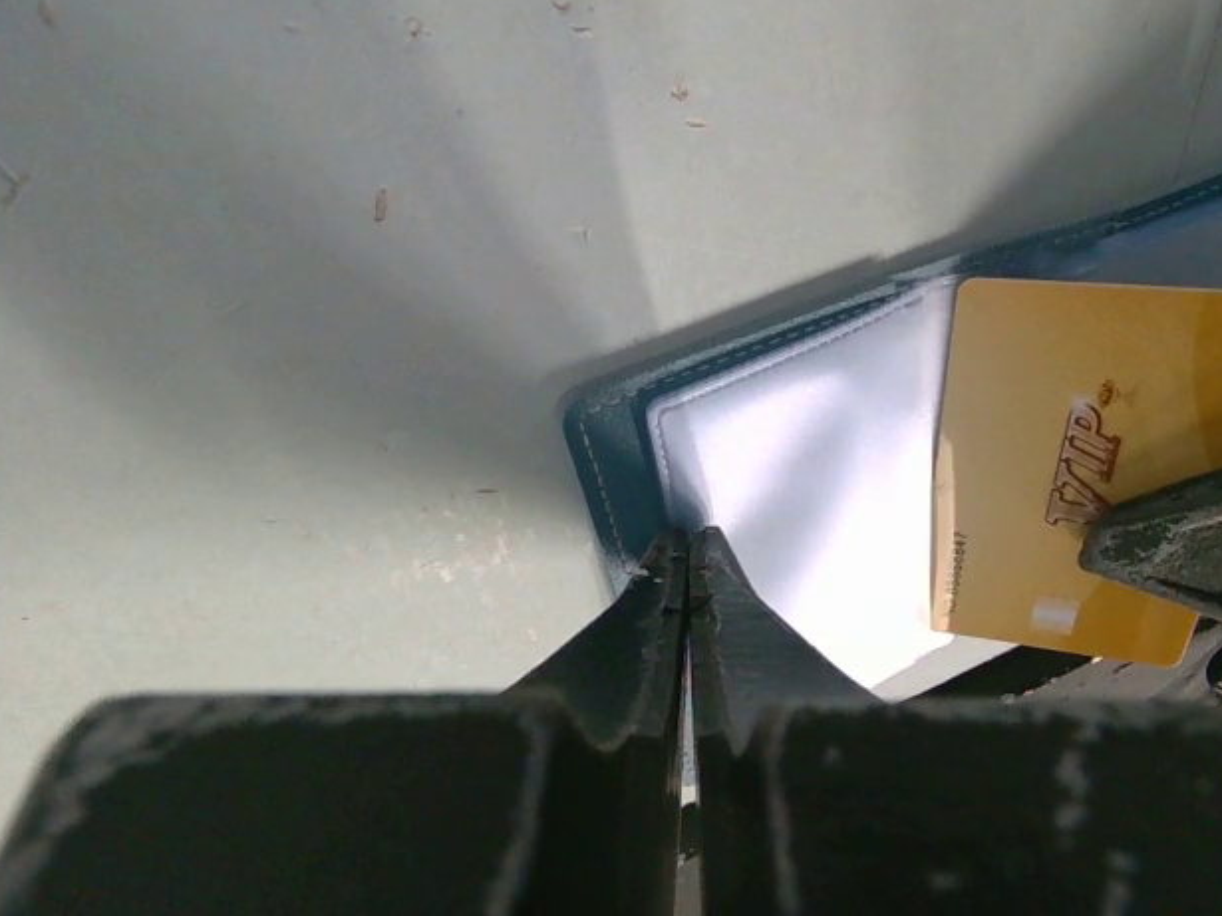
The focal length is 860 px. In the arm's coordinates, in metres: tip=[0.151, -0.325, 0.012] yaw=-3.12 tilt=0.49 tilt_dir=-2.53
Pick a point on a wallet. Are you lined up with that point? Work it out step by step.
Wallet: at (756, 434)
Going straight down, the gripper lands at: (673, 529)
Offset right in the picture ~ 0.014 m
Offset up in the picture ~ 0.020 m
Picture right, in the arm's axes = (cos(yaw), sin(yaw)) = (cos(-3.12), sin(-3.12)) = (-1.000, -0.022)
Picture up, in the arm's axes = (-sin(yaw), cos(yaw)) = (0.022, -1.000)
Move = offset right * picture right + offset up * picture up = 0.014 * (-1.000, -0.022) + 0.020 * (0.022, -1.000) = (-0.014, -0.020) m
New position = tip + move = (0.151, -0.325) + (-0.014, -0.020) = (0.137, -0.345) m
Distance to move = sqrt((-0.014)**2 + (-0.020)**2) = 0.024 m
Lined up (within 0.02 m)? 0.024 >= 0.02, so no
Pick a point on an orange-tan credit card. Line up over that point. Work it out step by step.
Orange-tan credit card: at (1113, 398)
Going straight down, the gripper lands at: (673, 529)
Offset right in the picture ~ 0.077 m
Offset up in the picture ~ 0.020 m
Picture right, in the arm's axes = (cos(yaw), sin(yaw)) = (cos(-3.12), sin(-3.12)) = (-1.000, -0.022)
Picture up, in the arm's axes = (-sin(yaw), cos(yaw)) = (0.022, -1.000)
Move = offset right * picture right + offset up * picture up = 0.077 * (-1.000, -0.022) + 0.020 * (0.022, -1.000) = (-0.077, -0.022) m
New position = tip + move = (0.151, -0.325) + (-0.077, -0.022) = (0.074, -0.347) m
Distance to move = sqrt((-0.077)**2 + (-0.022)**2) = 0.080 m
Lined up before moving (within 0.02 m)? 0.080 >= 0.02, so no
